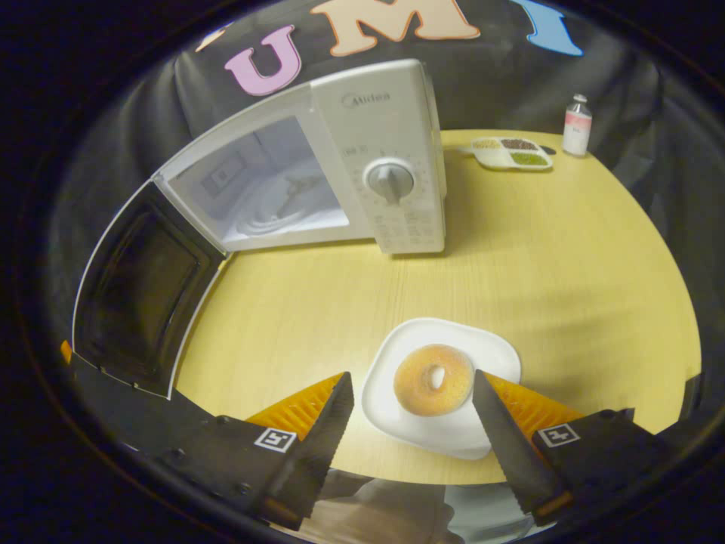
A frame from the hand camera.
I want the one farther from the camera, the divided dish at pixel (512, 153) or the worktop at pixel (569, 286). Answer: The divided dish
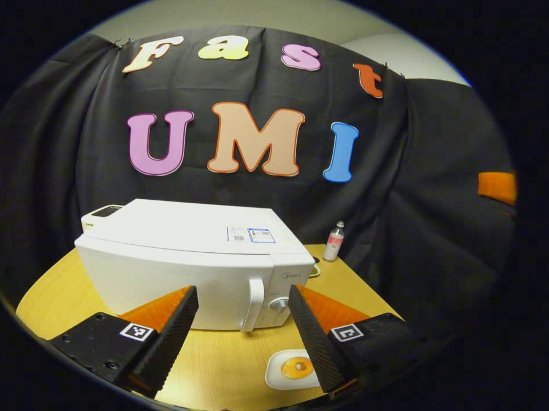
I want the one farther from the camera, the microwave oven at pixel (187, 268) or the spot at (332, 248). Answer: The spot at (332, 248)
